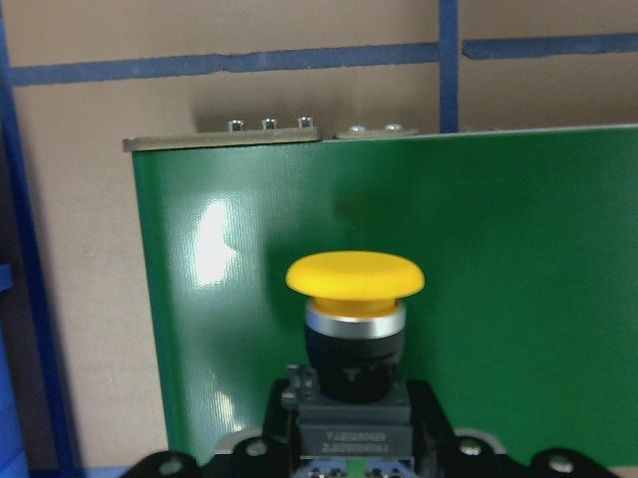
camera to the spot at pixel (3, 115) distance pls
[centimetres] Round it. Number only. 25
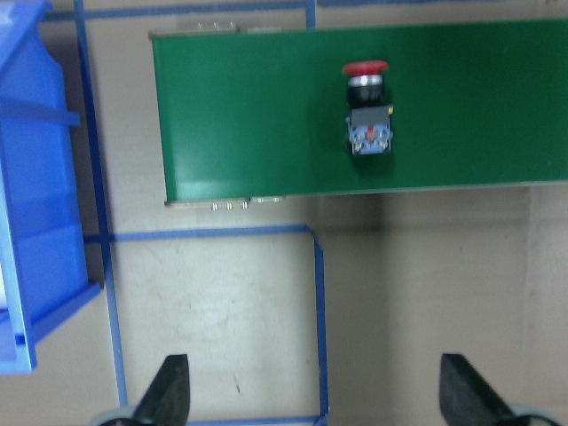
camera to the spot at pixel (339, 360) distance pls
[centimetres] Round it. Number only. 49
